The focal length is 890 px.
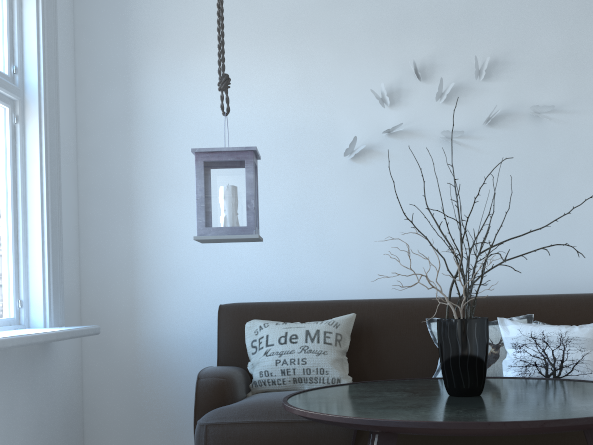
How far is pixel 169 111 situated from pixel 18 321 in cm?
134

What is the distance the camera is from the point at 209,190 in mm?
3108

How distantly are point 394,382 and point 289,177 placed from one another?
1.33m

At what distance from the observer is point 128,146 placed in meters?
4.55

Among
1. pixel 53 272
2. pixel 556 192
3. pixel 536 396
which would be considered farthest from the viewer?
pixel 556 192

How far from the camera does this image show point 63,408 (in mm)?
4183

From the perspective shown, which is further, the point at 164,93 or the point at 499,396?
the point at 164,93

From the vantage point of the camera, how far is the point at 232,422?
3451mm

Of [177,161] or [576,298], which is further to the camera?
[177,161]

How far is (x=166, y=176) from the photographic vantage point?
452 cm

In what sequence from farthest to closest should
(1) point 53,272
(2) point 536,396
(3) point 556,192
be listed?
(3) point 556,192
(1) point 53,272
(2) point 536,396

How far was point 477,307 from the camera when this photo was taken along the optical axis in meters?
4.10

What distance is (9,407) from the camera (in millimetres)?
3566

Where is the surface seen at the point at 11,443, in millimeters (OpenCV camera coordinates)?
(-1160, 899, 3565)

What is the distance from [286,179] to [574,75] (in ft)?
4.92

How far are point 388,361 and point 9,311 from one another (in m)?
1.70

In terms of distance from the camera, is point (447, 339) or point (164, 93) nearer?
point (447, 339)

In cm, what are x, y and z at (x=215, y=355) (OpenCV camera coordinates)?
(-41, 67, 443)

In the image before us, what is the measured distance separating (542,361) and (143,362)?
77.4 inches

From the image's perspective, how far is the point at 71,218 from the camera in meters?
4.43

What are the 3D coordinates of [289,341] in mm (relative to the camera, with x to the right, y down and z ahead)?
(-31, 533, 3943)

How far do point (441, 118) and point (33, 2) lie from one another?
6.49 feet

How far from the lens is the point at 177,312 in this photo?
4.46 meters
